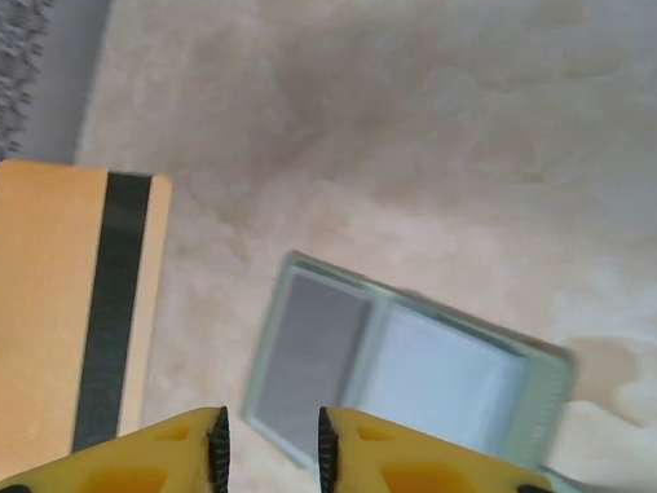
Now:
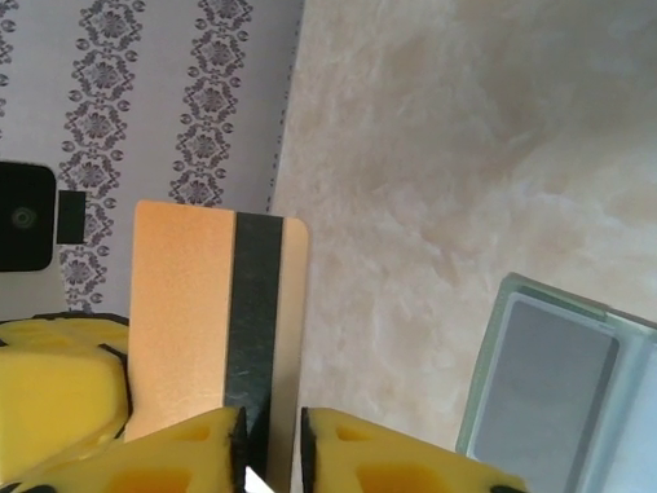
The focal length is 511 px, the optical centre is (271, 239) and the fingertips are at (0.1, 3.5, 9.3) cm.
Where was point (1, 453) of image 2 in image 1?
out of view
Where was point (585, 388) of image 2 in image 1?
[343, 346]
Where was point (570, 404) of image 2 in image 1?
[332, 361]
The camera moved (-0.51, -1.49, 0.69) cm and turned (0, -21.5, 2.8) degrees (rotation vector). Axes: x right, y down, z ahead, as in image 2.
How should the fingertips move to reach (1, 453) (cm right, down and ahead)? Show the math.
Match in image 1: out of view, so can't triangulate
Estimated depth ~ 12.2 cm
Right of the camera = (x - centre x) * depth / focal length = (1 - 271) * 12.2 / 511 = -6.4 cm
Down from the camera = (y - centre y) * depth / focal length = (453 - 239) * 12.2 / 511 = 5.1 cm
Offset = (right, down, depth) - fingertips = (-6.4, 5.1, 12.2) - (0.1, 3.5, 9.3) = (-6.5, 1.6, 2.9) cm
Would closing now pinch that exact spot? no
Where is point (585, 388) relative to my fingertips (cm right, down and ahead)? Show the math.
Match in image 1: (343, 346)
Lens distortion: small, but the point shifts too little to triangulate reliably
Estimated depth ~ 21.5 cm
Right of the camera ~ 13.4 cm
Down from the camera ~ 6.4 cm
Offset = (right, down, depth) - fingertips = (13.4, 6.4, 21.5) - (0.1, 3.5, 9.3) = (13.3, 2.9, 12.2) cm
Would closing now pinch that exact spot? no
